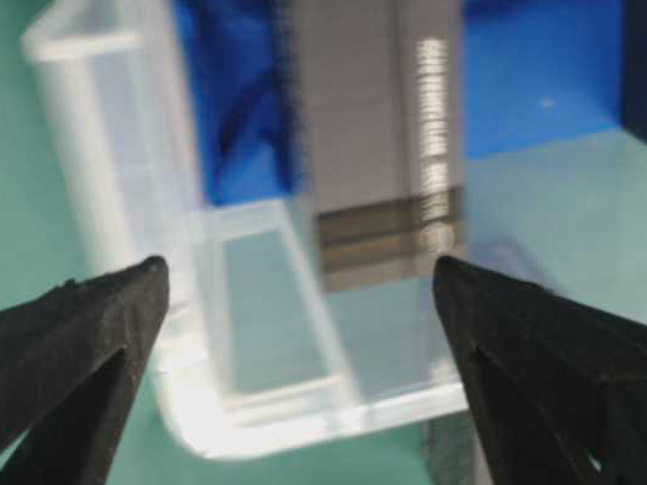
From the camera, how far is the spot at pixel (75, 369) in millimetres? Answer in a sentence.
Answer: Looking through the camera, the spot at pixel (75, 369) is about 118 millimetres away.
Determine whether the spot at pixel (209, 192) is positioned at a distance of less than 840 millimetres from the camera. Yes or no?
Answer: yes
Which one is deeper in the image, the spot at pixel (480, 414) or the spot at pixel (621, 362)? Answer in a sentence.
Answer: Ranking the spot at pixel (621, 362) and the spot at pixel (480, 414) by depth, the farther comes out as the spot at pixel (480, 414).
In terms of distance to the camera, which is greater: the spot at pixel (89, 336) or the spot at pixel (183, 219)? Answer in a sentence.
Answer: In this photo, of the spot at pixel (89, 336) and the spot at pixel (183, 219), the more distant one is the spot at pixel (183, 219).
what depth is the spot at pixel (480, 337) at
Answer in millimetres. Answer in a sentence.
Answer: The distance between the camera and the spot at pixel (480, 337) comes out to 135 millimetres.
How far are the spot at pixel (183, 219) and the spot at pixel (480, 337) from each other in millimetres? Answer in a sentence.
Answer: From the spot at pixel (183, 219) to the spot at pixel (480, 337) it is 105 millimetres.
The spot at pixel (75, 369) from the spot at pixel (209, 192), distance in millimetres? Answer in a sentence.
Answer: The segment joining the spot at pixel (75, 369) and the spot at pixel (209, 192) has a length of 225 millimetres.
